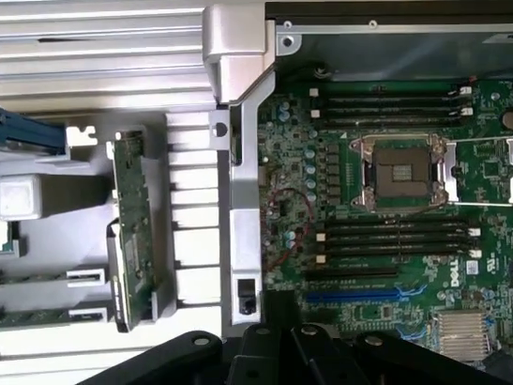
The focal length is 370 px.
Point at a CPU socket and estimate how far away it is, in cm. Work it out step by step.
Position in the image: (402, 164)
Opposite edges: (362, 174), (442, 171)
Span in pixels = √((442 − 362)² + (174 − 171)²) = 80 px
Actual span ≈ 7.8 cm
Distance = focal length × actual span / span in pixels = 370 × 7.8 / 80 = 36.1 cm
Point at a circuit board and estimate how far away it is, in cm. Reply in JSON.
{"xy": [400, 187], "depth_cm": 36.1}
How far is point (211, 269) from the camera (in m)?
0.374
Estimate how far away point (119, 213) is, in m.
0.284
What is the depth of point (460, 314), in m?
0.354
